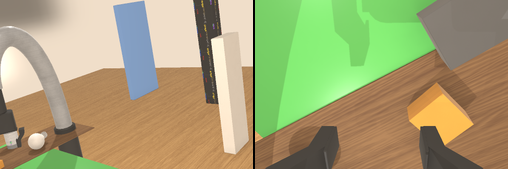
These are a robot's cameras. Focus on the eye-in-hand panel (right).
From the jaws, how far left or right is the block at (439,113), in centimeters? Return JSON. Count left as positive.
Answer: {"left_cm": -5.6}
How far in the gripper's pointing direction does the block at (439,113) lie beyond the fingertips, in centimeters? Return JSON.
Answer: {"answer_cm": 3.6}
